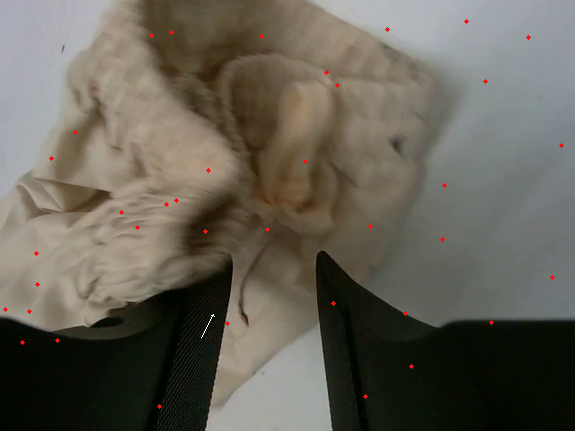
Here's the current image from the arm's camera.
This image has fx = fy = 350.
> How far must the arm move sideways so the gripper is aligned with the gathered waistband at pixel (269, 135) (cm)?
0.2cm to the left.
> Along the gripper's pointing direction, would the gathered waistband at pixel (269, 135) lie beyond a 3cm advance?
Yes.
